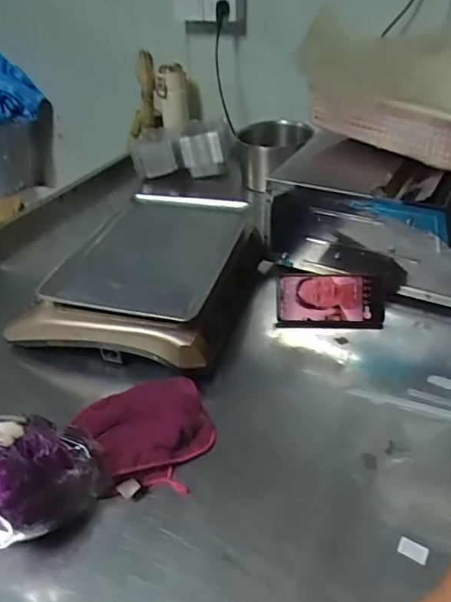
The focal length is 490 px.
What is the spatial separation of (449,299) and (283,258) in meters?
0.272

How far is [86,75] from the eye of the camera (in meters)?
1.704

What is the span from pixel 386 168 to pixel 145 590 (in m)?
0.696

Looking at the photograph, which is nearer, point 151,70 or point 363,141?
point 363,141

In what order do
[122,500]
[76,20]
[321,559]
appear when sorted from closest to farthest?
1. [321,559]
2. [122,500]
3. [76,20]

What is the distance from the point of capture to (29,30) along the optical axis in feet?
5.260

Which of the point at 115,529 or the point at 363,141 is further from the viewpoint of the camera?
the point at 363,141

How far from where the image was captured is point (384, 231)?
2.494ft

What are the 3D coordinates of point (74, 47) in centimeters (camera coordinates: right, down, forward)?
(-49.3, -81.7, 159.8)

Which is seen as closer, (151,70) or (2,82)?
(151,70)

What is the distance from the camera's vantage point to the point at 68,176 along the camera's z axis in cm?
182.2

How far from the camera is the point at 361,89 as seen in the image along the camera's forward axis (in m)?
0.879

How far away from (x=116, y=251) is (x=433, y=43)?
2.042 feet

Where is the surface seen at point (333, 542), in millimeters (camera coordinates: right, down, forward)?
(111, 249, 496)

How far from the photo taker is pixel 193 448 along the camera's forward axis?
1.891 feet

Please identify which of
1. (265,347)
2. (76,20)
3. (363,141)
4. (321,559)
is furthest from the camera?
(76,20)

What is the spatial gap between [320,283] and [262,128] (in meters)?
0.524

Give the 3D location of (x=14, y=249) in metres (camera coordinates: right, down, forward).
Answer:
(-0.437, -0.105, 0.987)

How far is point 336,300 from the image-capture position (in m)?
0.762

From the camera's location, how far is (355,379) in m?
0.671

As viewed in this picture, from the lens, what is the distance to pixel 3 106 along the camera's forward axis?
1535 millimetres

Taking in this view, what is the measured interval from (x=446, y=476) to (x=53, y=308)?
0.548 m

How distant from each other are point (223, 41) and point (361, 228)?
711 mm
